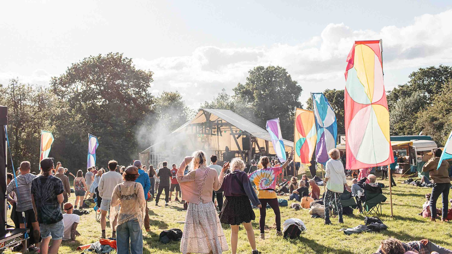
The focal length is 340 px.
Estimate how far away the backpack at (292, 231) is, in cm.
596.9
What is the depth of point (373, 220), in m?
6.410
